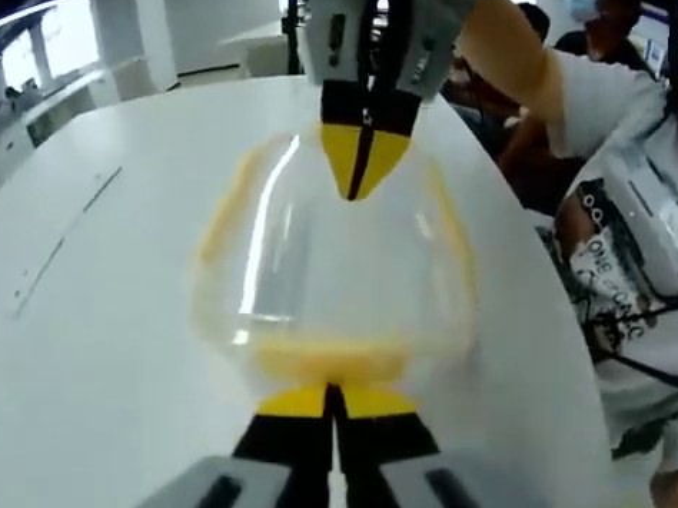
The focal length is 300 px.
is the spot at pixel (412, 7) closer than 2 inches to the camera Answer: No
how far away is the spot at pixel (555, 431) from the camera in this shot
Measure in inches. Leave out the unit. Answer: 5.5
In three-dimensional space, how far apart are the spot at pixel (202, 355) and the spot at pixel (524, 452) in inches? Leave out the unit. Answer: 9.0
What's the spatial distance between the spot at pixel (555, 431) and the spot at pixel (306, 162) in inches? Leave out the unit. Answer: 14.7
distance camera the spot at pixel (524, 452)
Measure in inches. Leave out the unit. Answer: 5.3
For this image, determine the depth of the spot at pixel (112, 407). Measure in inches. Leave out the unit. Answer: 5.8
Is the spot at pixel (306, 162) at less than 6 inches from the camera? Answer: No
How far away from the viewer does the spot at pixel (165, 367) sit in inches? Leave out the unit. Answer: 7.0
